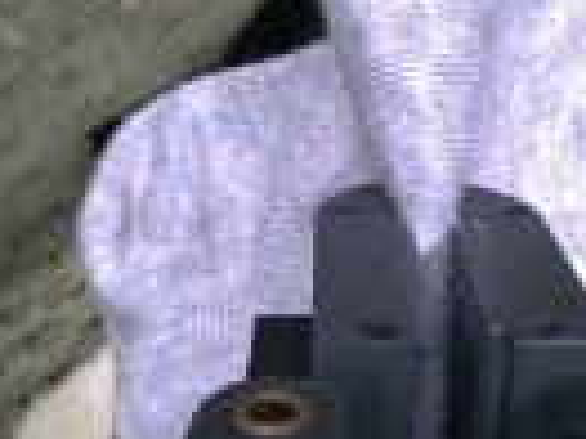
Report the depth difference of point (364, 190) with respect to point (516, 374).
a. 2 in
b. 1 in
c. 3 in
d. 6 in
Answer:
a
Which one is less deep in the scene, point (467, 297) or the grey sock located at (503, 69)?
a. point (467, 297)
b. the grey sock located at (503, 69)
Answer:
a
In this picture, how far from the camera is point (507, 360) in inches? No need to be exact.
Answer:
3 in
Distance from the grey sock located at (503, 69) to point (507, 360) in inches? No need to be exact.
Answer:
3 in
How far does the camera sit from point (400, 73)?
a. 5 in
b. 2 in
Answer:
a
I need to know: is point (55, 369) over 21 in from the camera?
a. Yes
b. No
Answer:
b
